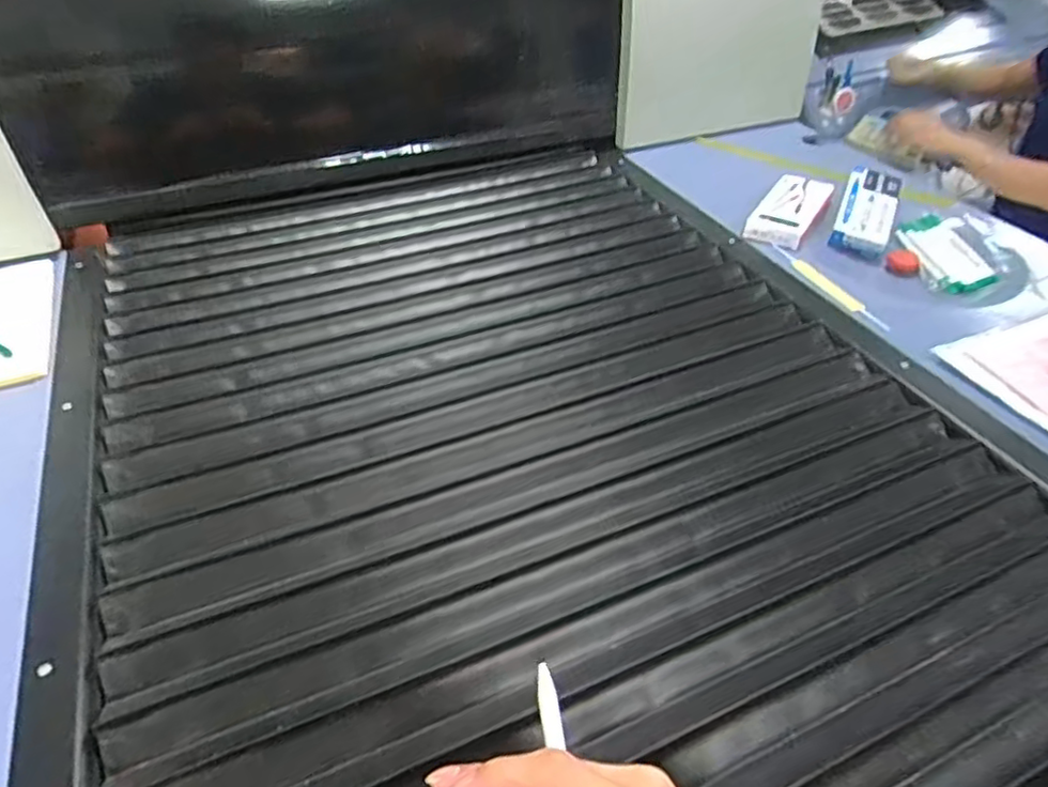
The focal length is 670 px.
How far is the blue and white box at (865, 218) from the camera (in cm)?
89.3
